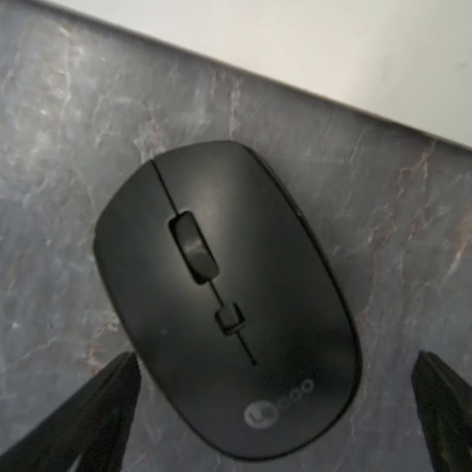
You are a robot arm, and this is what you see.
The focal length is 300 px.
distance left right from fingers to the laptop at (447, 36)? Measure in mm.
Something like 49 mm to the right.
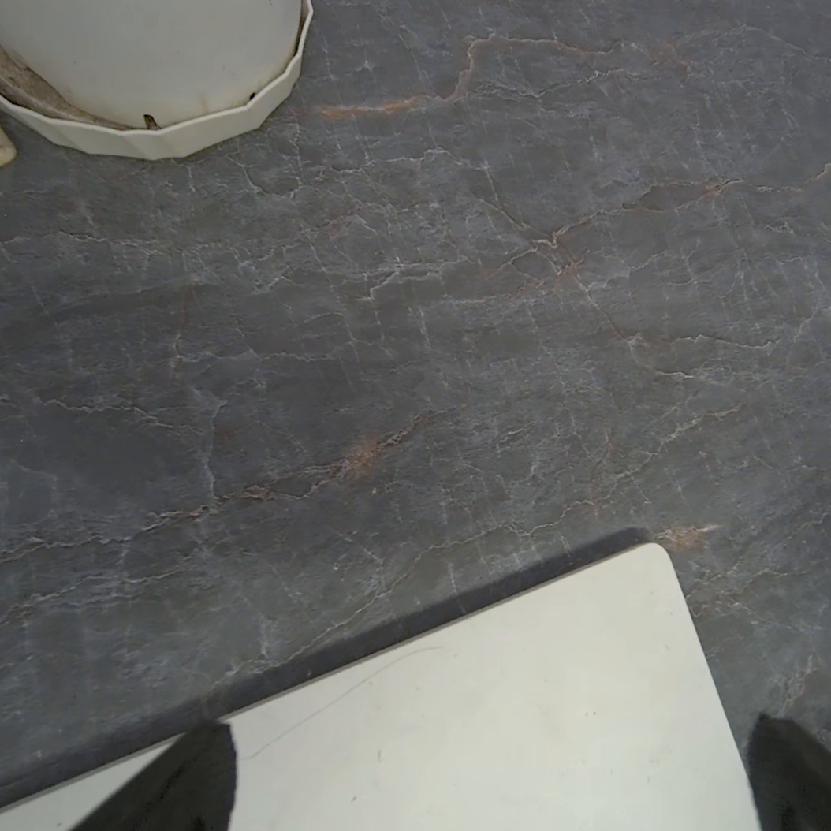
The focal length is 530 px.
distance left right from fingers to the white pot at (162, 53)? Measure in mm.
Something like 123 mm to the left.
